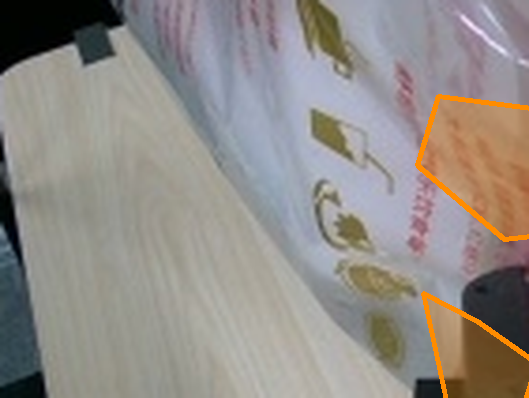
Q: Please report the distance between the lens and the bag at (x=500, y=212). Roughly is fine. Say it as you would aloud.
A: Twelve centimetres.
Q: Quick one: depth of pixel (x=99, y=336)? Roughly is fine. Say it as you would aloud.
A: Thirty-eight centimetres.
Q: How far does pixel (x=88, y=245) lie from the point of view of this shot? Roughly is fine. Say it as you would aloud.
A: Forty-three centimetres.
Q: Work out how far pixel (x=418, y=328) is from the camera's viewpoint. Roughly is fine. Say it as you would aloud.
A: Sixteen centimetres.
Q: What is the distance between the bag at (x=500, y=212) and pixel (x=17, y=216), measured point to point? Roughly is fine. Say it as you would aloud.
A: Thirty-eight centimetres.
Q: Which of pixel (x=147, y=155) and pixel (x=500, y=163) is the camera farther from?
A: Pixel (x=147, y=155).
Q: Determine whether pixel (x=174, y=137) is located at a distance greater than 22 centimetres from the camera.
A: Yes.
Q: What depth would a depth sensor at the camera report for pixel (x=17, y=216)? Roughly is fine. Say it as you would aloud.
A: Forty-seven centimetres.
